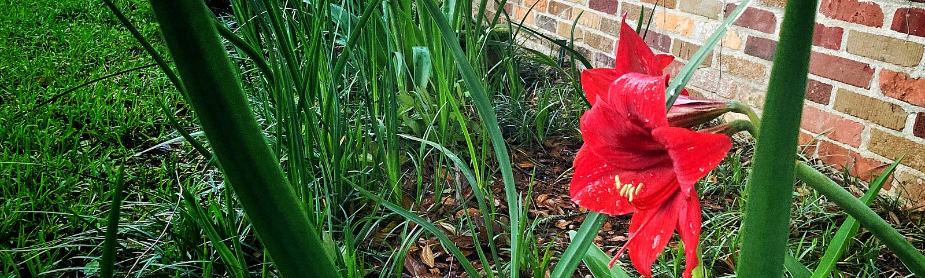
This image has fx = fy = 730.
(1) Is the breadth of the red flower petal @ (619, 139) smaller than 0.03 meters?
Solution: no
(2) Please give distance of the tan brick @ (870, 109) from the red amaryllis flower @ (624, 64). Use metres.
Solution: 1.53
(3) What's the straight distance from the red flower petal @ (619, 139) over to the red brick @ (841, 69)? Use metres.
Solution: 1.57
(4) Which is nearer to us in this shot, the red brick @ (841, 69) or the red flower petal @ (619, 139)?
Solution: red flower petal
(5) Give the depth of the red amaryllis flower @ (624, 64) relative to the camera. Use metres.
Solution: 0.64
